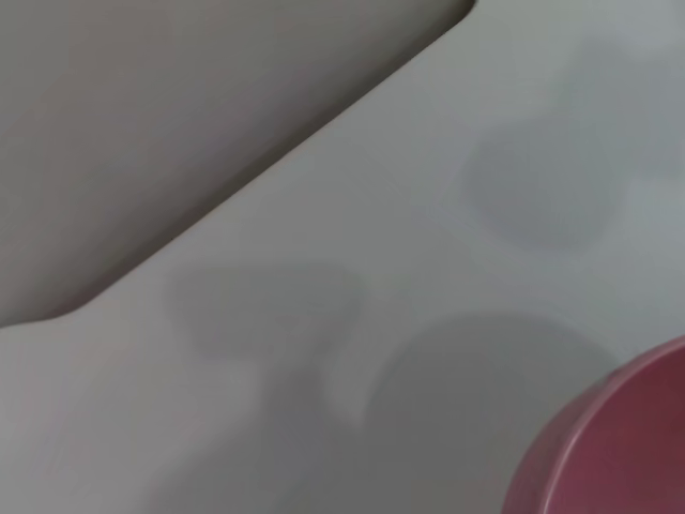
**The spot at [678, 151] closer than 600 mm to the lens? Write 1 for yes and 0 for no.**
1

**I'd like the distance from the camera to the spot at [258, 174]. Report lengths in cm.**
44.0 cm

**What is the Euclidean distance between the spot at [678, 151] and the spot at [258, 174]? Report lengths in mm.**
257 mm

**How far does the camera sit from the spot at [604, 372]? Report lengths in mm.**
331 mm

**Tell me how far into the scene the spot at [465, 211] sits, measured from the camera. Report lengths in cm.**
37.3 cm

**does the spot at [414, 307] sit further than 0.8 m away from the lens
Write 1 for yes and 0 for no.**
0

